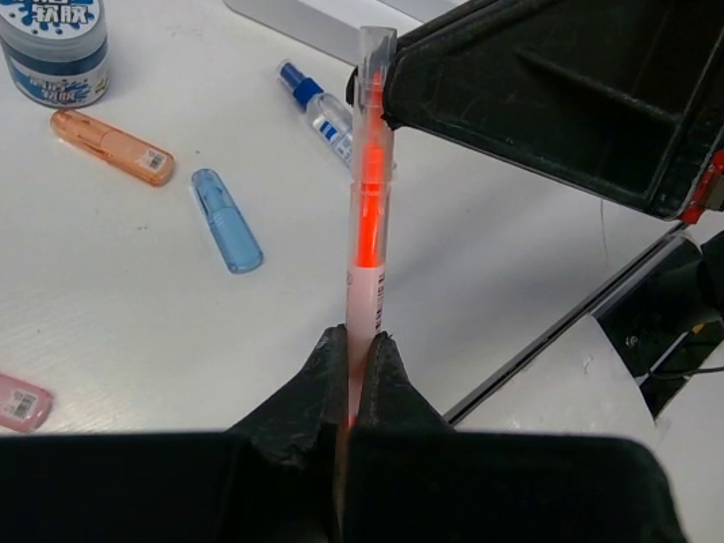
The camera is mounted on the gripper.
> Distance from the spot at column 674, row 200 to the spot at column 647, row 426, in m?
0.446 meters or so.
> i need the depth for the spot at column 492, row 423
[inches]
17.2 inches or so.
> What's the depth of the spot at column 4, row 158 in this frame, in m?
Approximately 0.367 meters.
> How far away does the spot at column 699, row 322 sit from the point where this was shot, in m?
0.513 meters from the camera.
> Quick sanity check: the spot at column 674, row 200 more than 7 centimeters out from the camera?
Yes.
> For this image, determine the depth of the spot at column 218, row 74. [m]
The spot at column 218, row 74 sits about 0.450 meters away.
